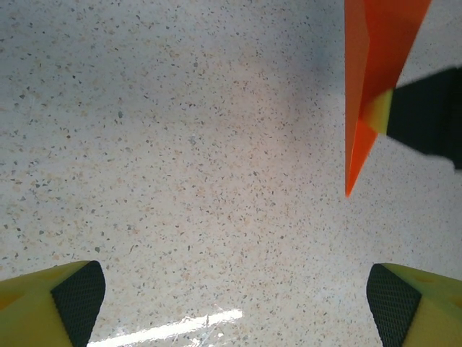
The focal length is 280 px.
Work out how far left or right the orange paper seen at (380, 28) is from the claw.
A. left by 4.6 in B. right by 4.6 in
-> B
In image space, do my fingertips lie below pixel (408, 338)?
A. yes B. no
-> B
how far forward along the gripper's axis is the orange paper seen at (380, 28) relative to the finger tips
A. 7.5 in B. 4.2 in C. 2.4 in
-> A
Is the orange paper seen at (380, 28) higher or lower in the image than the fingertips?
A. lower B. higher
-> B
